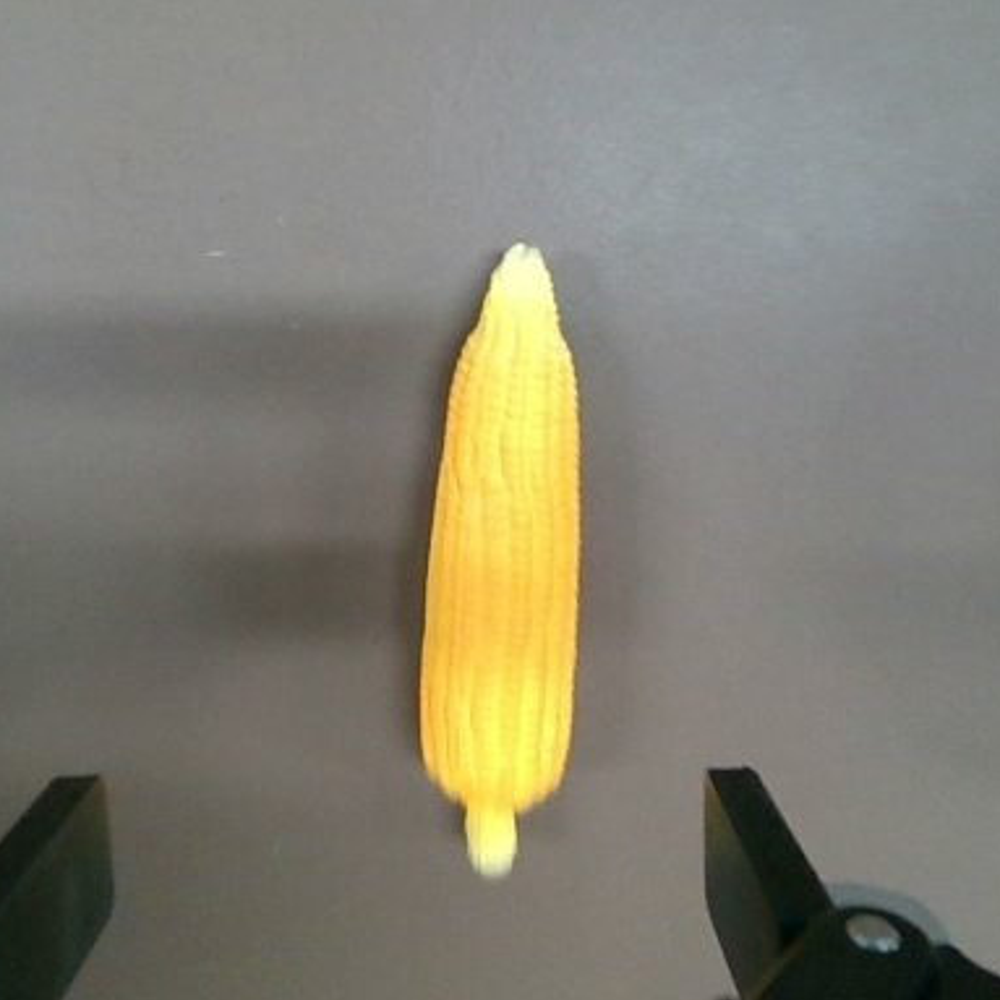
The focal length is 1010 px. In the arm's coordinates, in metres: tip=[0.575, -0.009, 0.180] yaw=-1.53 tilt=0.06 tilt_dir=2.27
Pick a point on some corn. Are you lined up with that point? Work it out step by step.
Corn: at (502, 604)
Spot straight below the gripper: (456, 548)
Gap right in the image ≈ 0.013 m
Gap up in the image ≈ -0.017 m
Image right, in the arm's axes = (cos(yaw), sin(yaw)) = (cos(-1.53), sin(-1.53)) = (0.041, -0.999)
Image up, in the arm's axes = (-sin(yaw), cos(yaw)) = (0.999, 0.041)
Move = gap right * image right + gap up * image up = 0.013 * (0.041, -0.999) + (-0.017) * (0.999, 0.041) = (-0.016, -0.014) m
Target = tip + move = (0.575, -0.009) + (-0.016, -0.014) = (0.559, -0.023) m
Length of the move = sqrt((-0.016)^2 + (-0.014)^2) = 0.021 m
Lined up (within 0.02 m)? 0.021 >= 0.02, so no
